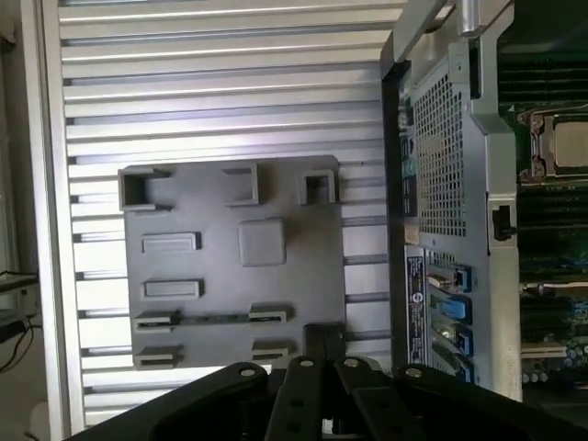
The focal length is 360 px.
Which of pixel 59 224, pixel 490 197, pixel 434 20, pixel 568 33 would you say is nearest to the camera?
pixel 490 197

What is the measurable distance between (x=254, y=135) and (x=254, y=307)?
0.174m

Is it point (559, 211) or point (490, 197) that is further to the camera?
point (559, 211)

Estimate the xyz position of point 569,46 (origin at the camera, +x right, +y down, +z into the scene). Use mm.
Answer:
(263, -170, 342)

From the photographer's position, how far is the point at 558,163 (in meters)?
0.344

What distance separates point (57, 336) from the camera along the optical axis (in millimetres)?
371

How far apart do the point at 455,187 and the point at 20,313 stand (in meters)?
1.431

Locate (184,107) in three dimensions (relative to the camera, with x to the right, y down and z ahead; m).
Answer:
(-0.112, -0.121, 0.371)

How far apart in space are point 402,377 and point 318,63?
34.1cm

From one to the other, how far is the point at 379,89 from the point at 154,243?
0.274 m

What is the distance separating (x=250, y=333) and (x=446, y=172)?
0.781ft

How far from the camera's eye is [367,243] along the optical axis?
1.221 ft

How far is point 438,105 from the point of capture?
0.259 metres

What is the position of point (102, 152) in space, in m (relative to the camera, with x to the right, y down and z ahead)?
(-0.198, -0.074, 0.371)

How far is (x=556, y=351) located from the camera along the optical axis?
0.338 m

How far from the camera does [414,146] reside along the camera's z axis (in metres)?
0.314

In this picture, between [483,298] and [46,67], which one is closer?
[483,298]

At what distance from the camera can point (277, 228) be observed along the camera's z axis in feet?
0.741

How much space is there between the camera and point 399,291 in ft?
1.170

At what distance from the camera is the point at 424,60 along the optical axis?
28.6cm

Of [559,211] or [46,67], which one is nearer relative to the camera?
[559,211]

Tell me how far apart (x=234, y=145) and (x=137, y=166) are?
3.82 inches

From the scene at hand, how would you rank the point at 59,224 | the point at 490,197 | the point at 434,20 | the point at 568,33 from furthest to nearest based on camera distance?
the point at 59,224 → the point at 568,33 → the point at 434,20 → the point at 490,197
